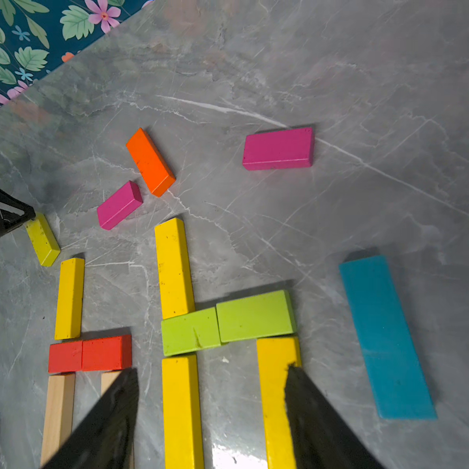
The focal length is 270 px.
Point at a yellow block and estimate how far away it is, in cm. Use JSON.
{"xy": [177, 380], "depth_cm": 23.2}
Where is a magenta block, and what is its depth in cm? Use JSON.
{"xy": [282, 149], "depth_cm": 23.2}
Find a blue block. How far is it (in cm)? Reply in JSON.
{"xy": [395, 374], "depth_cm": 16.1}
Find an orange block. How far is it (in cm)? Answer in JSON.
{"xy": [158, 176], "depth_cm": 29.9}
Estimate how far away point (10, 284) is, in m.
0.432
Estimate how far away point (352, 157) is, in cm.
21.5
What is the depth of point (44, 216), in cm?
42.7
